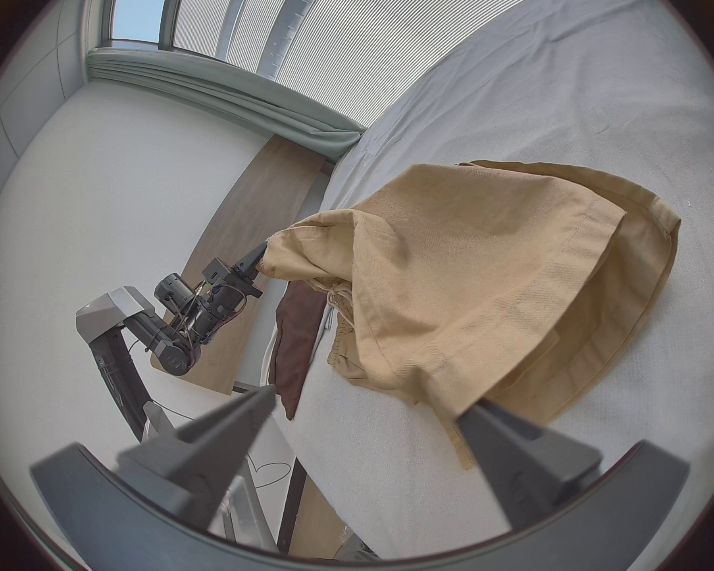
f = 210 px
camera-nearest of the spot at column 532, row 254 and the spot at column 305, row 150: the spot at column 532, row 254
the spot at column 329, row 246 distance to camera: 0.271 metres
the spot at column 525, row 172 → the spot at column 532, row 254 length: 0.073 metres
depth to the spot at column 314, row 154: 1.229 metres
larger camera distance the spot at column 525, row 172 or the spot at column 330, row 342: the spot at column 330, row 342
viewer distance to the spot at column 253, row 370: 0.838 metres
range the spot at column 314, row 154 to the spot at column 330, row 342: 1.312 metres
